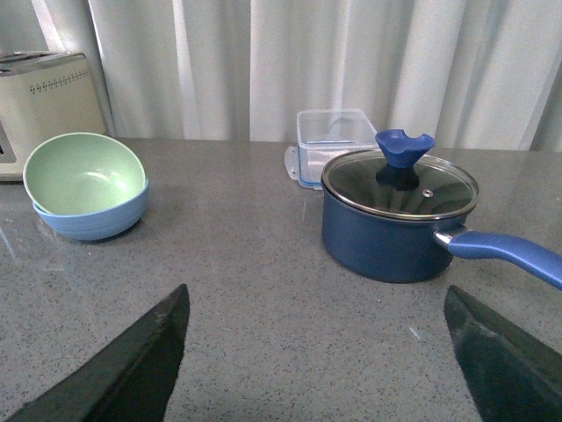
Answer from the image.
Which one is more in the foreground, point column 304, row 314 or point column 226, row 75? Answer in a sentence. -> For point column 304, row 314 versus point column 226, row 75, closer to the camera is point column 304, row 314.
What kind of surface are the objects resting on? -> A grey, speckled tabletop
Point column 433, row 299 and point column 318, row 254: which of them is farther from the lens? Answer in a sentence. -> Of point column 433, row 299 and point column 318, row 254, the more distant from the viewpoint is point column 318, row 254.
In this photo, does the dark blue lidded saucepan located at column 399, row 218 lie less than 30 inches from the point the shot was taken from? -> yep
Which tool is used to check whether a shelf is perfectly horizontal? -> A spirit level
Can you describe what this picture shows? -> A lidded pot, two nested bowls, a clear plastic container and part of a beige appliance sit on a table in front of a curtain, with dark gripper fingers at the bottom edge.
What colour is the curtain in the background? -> The curtain is white.
